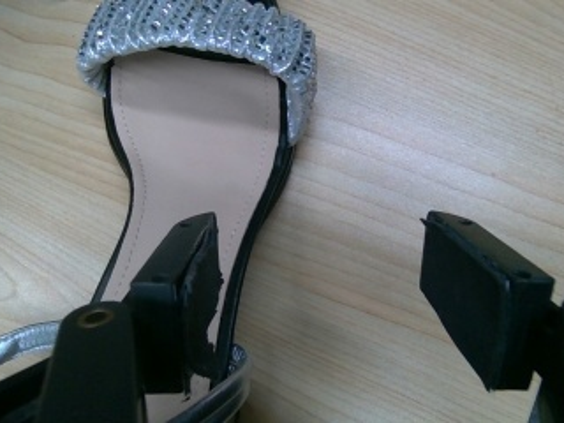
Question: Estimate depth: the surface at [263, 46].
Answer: 0.133 m

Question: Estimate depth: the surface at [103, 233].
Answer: 0.174 m

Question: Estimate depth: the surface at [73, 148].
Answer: 0.182 m

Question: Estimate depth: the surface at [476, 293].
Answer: 0.077 m

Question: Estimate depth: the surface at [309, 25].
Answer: 0.184 m

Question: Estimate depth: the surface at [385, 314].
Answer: 0.160 m

